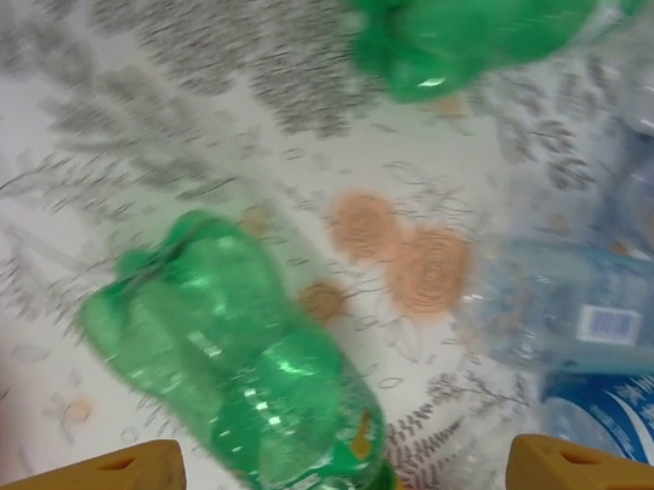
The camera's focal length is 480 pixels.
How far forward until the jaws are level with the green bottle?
2.0 inches
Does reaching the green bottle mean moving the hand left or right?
Left
